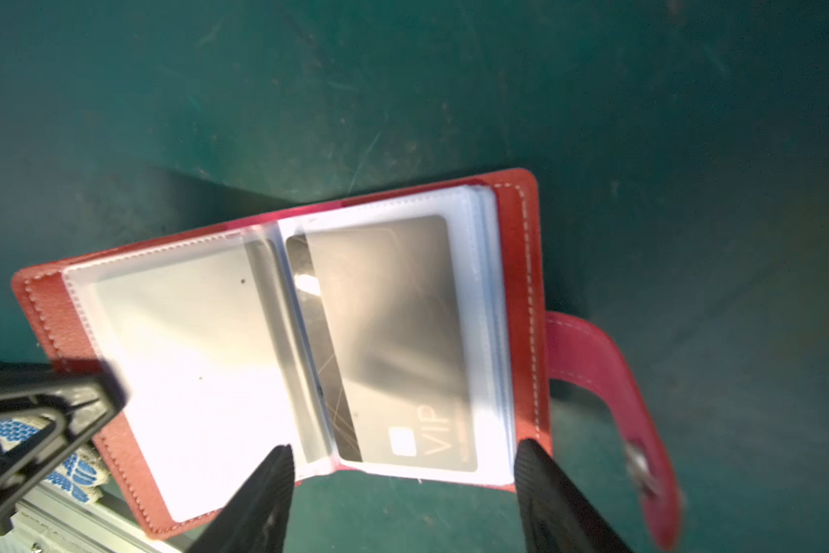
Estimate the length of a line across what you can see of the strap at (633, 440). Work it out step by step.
True span ≈ 7.6 cm
Edges: (551, 312), (682, 515)
Span in pixels = √((682 − 551)² + (515 − 312)²) = 242 px
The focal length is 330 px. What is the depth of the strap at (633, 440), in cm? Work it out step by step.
Depth = focal length × true span ÷ span in pixels = 330 × 7.6 ÷ 242 = 10.4 cm
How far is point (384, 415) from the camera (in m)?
0.11
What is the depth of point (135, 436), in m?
0.12
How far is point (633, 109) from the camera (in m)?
0.08
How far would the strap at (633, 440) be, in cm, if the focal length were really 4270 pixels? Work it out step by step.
Depth = focal length × true span ÷ span in pixels = 4270 × 7.6 ÷ 242 = 134.1 cm
